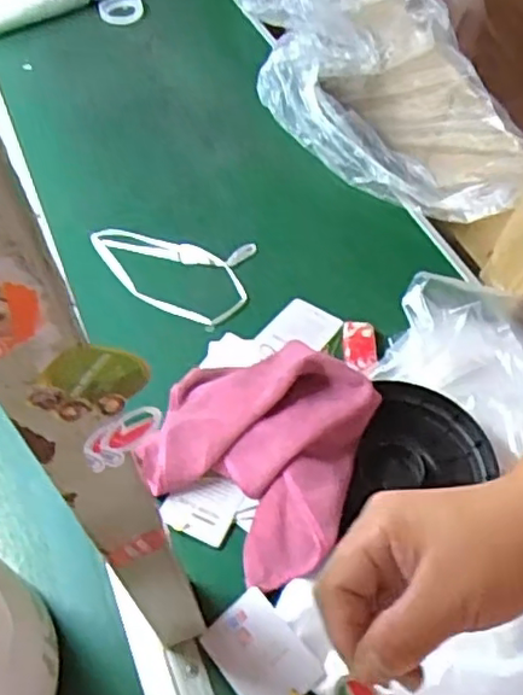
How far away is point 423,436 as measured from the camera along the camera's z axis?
540 millimetres

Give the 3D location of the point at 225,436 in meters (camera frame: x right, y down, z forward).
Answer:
(-0.026, 0.064, 0.512)

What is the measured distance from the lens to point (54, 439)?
0.238 m

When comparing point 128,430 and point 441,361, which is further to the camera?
point 441,361

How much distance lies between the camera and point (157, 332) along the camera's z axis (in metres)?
0.630

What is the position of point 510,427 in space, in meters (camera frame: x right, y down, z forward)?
(0.184, 0.059, 0.536)

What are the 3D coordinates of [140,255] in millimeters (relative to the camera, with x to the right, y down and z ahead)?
(-116, -89, 681)

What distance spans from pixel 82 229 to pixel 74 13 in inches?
16.57

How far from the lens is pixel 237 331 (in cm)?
62.3

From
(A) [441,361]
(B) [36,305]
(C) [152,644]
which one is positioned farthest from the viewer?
(A) [441,361]

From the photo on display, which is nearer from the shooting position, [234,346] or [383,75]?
[234,346]

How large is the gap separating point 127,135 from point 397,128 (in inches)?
11.84

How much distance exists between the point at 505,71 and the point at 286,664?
1.028 m

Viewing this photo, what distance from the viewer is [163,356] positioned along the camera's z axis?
2.011 feet

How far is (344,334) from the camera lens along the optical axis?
60.6 centimetres

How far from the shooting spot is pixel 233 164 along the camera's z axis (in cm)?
76.6

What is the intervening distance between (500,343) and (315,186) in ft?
0.892

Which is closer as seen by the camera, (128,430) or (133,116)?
(128,430)

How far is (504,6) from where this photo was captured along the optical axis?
1035 mm

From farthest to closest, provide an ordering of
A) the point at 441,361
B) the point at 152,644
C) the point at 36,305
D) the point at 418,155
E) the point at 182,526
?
the point at 418,155 → the point at 441,361 → the point at 182,526 → the point at 152,644 → the point at 36,305

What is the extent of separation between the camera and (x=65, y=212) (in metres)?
0.713

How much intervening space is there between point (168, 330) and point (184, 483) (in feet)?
0.522

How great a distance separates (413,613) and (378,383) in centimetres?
27.1
